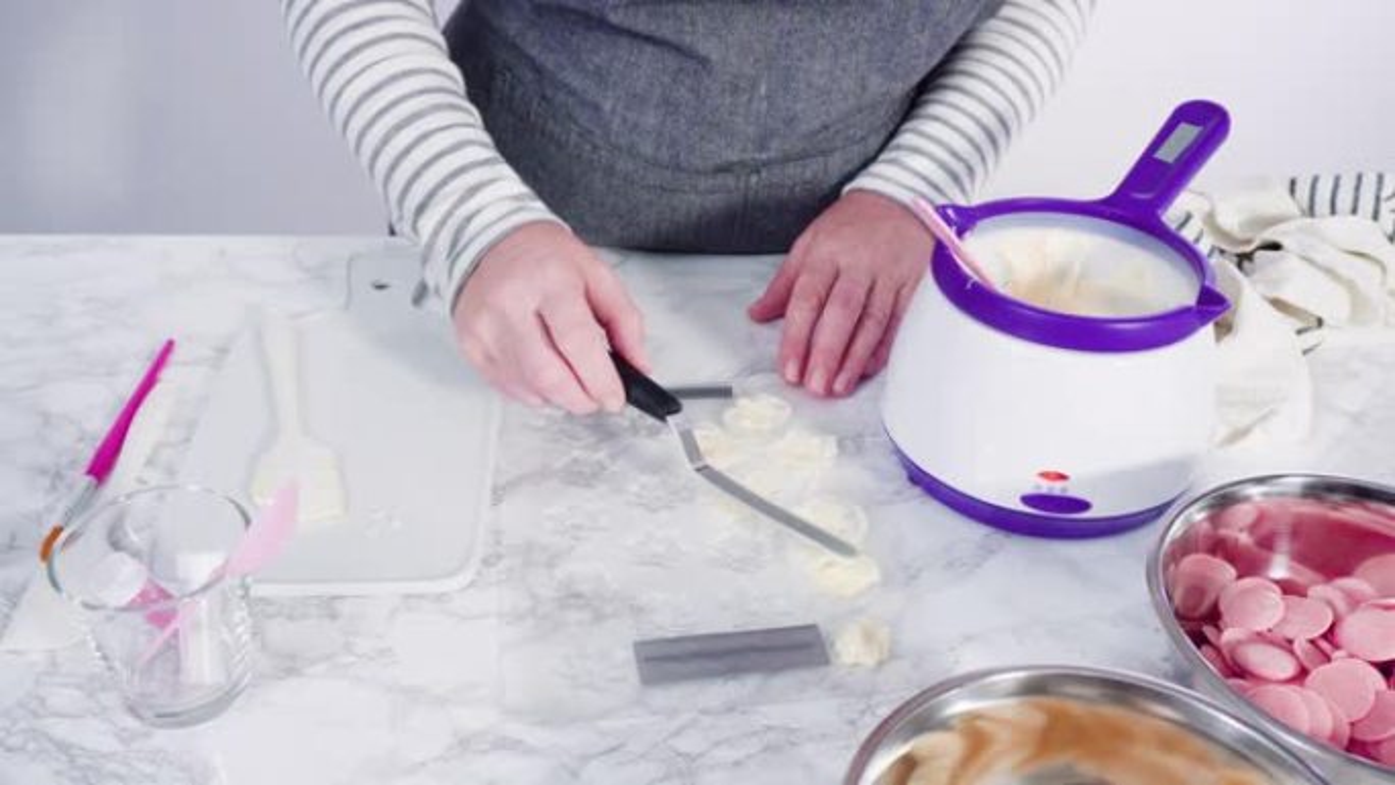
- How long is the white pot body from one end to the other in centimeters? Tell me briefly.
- Around 15.6 centimeters, longest side.
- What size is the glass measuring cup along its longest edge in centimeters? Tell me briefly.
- Looks like 10.8 centimeters.
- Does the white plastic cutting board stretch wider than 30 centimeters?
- no
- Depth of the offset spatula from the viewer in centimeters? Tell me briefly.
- Close to 104.4 centimeters.
